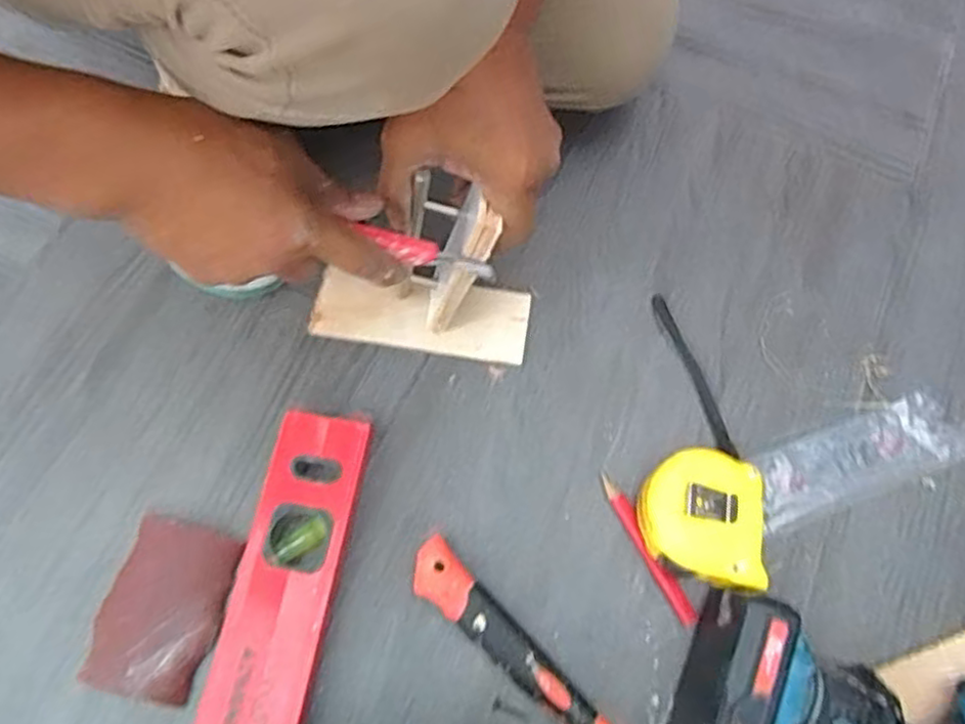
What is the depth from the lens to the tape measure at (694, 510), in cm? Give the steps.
Edges: (710, 447), (711, 586)
Real size parallel to the image plane ≈ 9.0 cm
Size in pixels = sqrt((711 - 710)^2 + (586 - 447)^2) = 139 px
Focal length ≈ 710 px
Depth = focal length * real size / size in pixels = 710 * 9.0 / 139 = 46.0 cm
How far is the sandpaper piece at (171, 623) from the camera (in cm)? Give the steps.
Edges: (191, 520), (131, 699)
Real size parallel to the image plane ≈ 11.9 cm
Size in pixels = sqrt((191 - 131)^2 + (699 - 520)^2) = 189 px
Depth = focal length * real size / size in pixels = 710 * 11.9 / 189 = 44.7 cm
